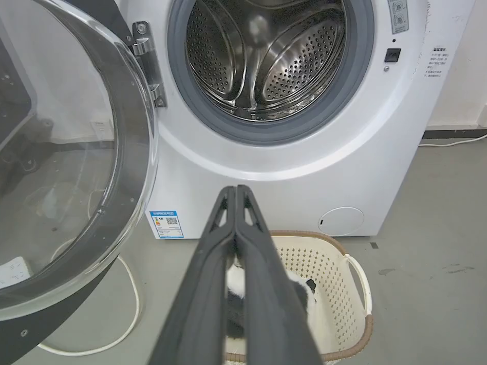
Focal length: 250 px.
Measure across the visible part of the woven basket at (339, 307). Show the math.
Real size ≈ 22.8 cm
Opposite edges: (308, 232), (358, 352)
Size in the image = √((358 − 308)² + (352 − 232)²) = 130 px
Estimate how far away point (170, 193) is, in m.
0.58
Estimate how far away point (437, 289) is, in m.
0.57
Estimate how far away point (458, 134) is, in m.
1.04
